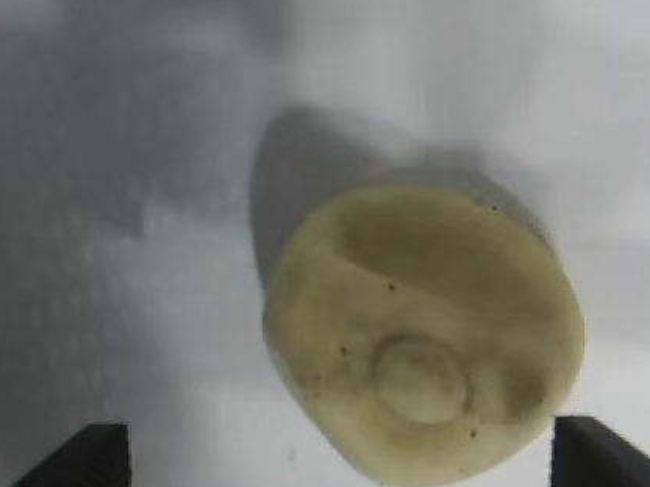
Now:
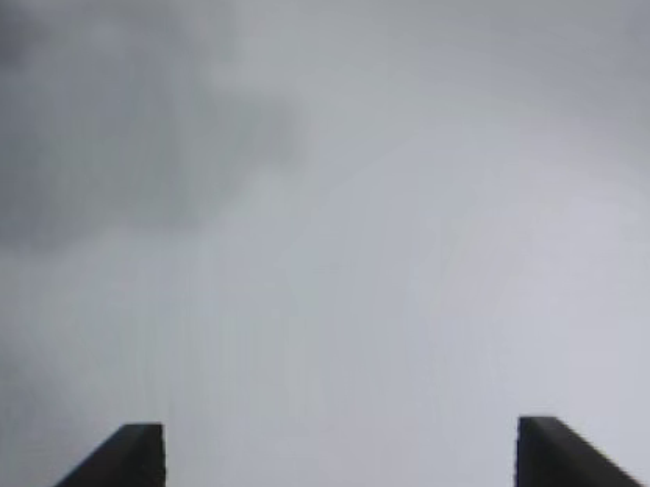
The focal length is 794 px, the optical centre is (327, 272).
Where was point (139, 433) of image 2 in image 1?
on the gripper
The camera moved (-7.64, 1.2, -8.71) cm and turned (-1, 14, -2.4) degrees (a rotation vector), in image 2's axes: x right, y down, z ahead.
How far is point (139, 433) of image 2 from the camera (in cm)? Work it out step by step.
Same point in image 1: it moves with the camera, so can't triangulate
Depth ≈ 11.2 cm
